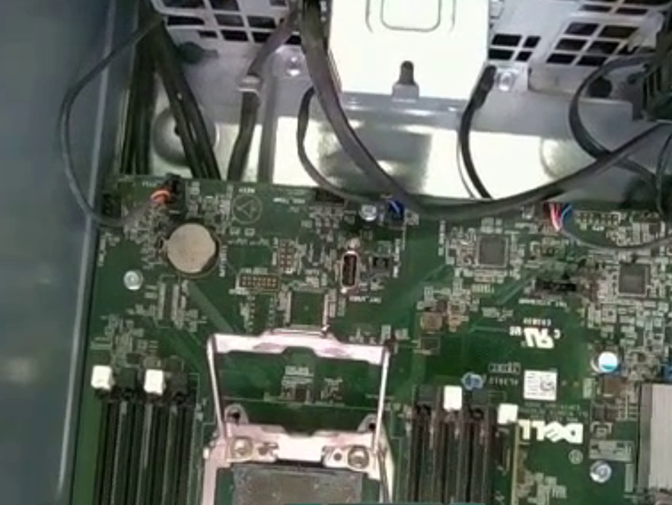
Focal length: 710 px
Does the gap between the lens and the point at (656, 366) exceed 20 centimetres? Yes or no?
Yes

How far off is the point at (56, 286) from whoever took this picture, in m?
Around 0.262 metres

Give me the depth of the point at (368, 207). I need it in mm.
Around 293 millimetres

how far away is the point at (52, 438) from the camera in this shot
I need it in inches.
Around 10.4 inches

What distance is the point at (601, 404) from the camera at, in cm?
Around 28.0 centimetres

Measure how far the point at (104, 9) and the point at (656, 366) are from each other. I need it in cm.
Around 26.7 centimetres

